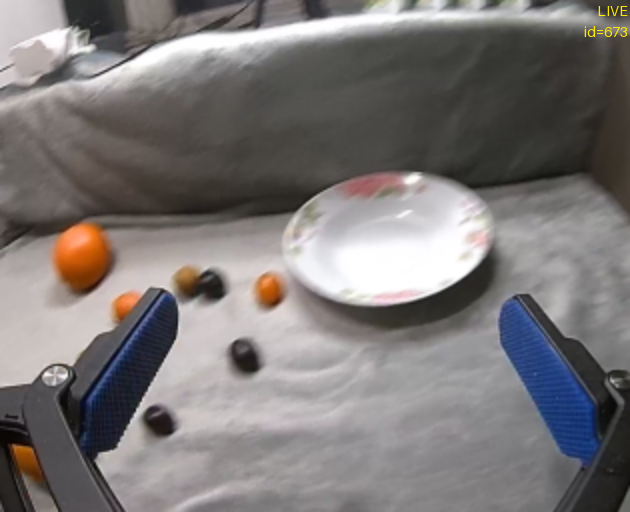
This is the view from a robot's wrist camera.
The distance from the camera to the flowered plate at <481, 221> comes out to 32.1 centimeters.
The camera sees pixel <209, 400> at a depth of 26.2 centimeters.
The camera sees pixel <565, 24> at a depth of 29.0 centimeters.
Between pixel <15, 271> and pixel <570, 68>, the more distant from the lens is pixel <15, 271>.
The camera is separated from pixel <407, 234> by 36.4 centimeters.
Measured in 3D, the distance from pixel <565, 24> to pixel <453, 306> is 31.6 centimeters.
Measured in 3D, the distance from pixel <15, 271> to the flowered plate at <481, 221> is 56.1 centimeters.
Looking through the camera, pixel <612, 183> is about 41.5 centimeters away.
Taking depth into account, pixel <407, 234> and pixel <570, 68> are 25.6 centimeters apart.
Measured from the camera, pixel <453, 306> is 29.4 centimeters away.
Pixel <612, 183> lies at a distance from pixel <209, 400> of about 54.3 centimeters.
